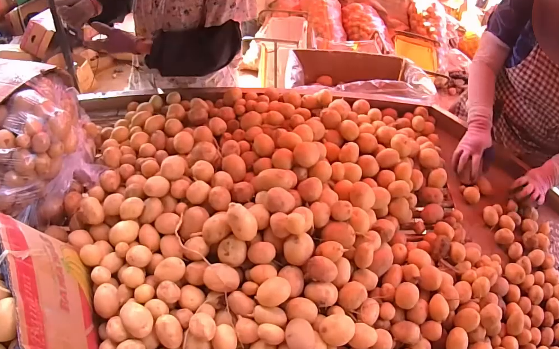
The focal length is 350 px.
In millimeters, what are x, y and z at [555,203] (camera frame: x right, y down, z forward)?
(765, 54, 729)

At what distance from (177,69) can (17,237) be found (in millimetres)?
553

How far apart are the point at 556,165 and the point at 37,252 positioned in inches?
44.54

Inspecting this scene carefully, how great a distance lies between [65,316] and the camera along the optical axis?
0.35 meters

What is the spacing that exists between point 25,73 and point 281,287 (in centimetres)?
66.2

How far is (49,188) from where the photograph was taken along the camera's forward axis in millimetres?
575

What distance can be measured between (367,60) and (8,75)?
1.04 meters

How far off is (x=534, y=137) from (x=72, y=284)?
43.85 inches

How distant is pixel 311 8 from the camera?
1950mm

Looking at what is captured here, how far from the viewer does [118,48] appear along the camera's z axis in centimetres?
72.2

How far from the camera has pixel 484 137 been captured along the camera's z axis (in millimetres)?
777

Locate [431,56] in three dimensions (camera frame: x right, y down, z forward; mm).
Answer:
(673, -537, 1370)

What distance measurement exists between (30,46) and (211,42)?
2310mm

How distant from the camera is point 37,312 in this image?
0.959 feet

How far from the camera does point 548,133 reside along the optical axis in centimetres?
75.7

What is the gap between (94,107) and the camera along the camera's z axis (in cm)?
89.8

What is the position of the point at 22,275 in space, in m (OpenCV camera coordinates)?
(-0.286, 0.105, 0.294)

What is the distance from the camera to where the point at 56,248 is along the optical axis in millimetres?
427
